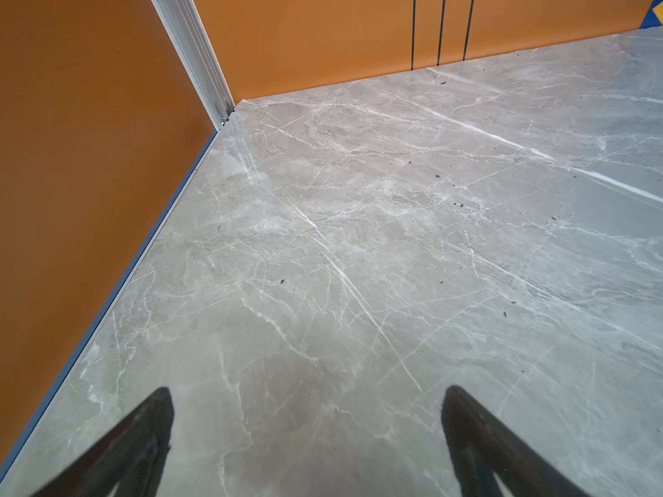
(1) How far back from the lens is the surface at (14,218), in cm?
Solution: Around 22.6 centimeters.
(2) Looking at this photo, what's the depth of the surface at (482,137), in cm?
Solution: The surface at (482,137) sits about 30.4 centimeters away.
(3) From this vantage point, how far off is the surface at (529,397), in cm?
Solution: The depth is 16.3 centimeters.
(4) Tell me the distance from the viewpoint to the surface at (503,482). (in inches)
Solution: Depth: 2.8 inches.
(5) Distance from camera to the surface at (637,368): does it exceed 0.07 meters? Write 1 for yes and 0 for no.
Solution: 1
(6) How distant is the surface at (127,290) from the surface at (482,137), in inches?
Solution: Approximately 15.5 inches.
